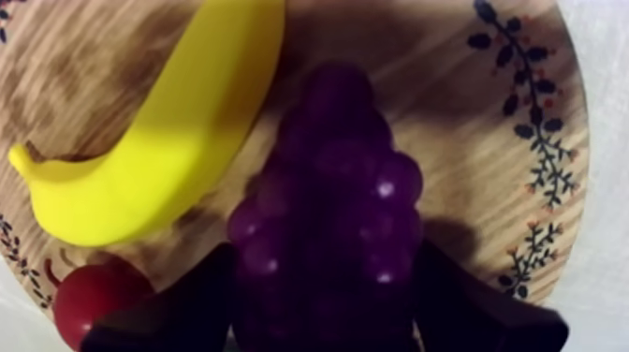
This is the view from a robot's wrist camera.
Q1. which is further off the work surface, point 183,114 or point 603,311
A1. Point 183,114

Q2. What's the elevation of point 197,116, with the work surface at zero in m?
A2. Around 0.036 m

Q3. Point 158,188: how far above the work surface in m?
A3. Around 0.038 m

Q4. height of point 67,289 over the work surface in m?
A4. Around 0.035 m

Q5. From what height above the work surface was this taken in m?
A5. Around 0.123 m

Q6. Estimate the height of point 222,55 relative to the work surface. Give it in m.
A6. Around 0.032 m

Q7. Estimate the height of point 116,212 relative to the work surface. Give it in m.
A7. Around 0.038 m

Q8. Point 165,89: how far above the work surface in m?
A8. Around 0.034 m

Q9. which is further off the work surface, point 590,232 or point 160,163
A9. Point 160,163

